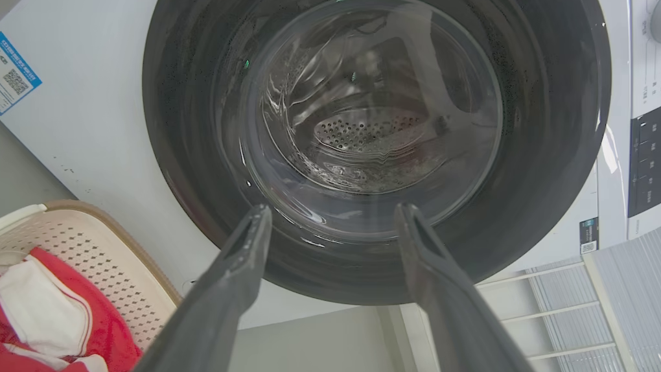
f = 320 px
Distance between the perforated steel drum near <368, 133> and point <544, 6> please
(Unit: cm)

about 23.6 cm

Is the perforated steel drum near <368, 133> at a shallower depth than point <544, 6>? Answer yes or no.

no

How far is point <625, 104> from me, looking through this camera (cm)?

about 34.6 cm

